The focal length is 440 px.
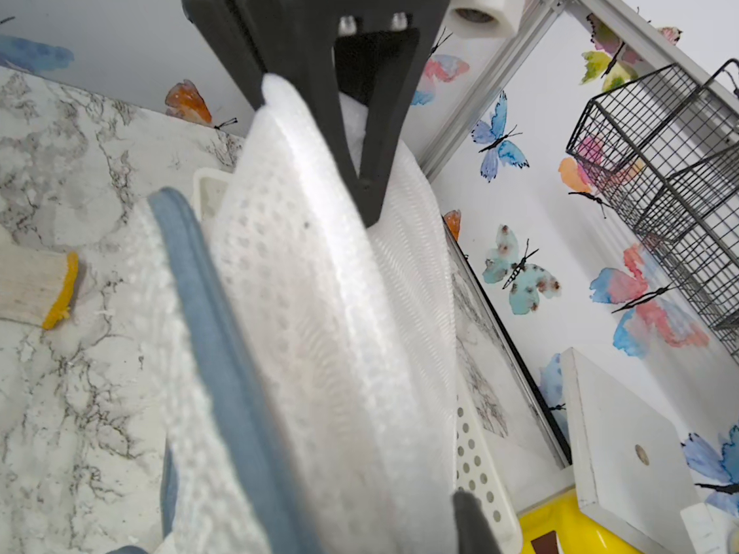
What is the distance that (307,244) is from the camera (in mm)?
82

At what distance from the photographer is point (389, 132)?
119 mm

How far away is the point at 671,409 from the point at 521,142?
42.4 centimetres

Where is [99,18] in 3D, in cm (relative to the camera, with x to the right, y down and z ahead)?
(-30.9, -27.9, 53.3)

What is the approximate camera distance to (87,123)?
1.597 feet

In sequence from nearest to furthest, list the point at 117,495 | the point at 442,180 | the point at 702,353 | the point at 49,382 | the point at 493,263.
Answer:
1. the point at 117,495
2. the point at 49,382
3. the point at 702,353
4. the point at 493,263
5. the point at 442,180

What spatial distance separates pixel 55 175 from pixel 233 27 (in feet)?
1.36

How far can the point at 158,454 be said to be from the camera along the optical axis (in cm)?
33.3

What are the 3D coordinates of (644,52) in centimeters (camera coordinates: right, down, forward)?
(34.4, -26.1, 51.9)

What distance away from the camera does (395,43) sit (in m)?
0.12

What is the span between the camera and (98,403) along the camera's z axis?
0.33m

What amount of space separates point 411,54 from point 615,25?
0.60 m

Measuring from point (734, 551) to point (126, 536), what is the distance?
0.36 m

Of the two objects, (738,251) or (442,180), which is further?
(442,180)

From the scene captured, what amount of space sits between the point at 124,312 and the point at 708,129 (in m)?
0.61

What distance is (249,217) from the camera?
8.5cm

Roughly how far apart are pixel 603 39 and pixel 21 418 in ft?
2.46

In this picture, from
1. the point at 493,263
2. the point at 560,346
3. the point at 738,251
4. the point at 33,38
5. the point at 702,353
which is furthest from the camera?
the point at 493,263

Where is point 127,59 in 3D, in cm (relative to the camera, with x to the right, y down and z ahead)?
(-29.9, -25.4, 57.4)

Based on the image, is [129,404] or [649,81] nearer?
[129,404]

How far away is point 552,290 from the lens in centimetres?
64.9

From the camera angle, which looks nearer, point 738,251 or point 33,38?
point 738,251

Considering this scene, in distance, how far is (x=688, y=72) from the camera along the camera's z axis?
47.6 centimetres
